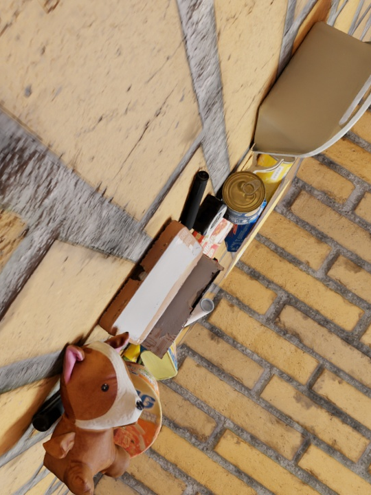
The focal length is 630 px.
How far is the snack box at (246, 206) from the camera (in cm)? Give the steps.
Opposite edges: (231, 173), (236, 252)
Actual size: about 15.9 cm
Size in pixels = sqrt((236 - 231)^2 + (252 - 173)^2) = 79 px
Depth = focal length * actual size / size in pixels = 630 * 15.9 / 79 = 126.8 cm
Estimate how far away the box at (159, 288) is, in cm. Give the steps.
Opposite edges: (187, 227), (111, 335)
Actual size: about 19.8 cm
Size in pixels = sqrt((187 - 111)^2 + (335 - 227)^2) = 132 px
Depth = focal length * actual size / size in pixels = 630 * 19.8 / 132 = 94.5 cm
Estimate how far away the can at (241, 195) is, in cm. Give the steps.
Opposite edges: (242, 171), (242, 225)
Actual size: about 9.8 cm
Size in pixels = 225 - 171 = 54 px
Depth = focal length * actual size / size in pixels = 630 * 9.8 / 54 = 114.3 cm
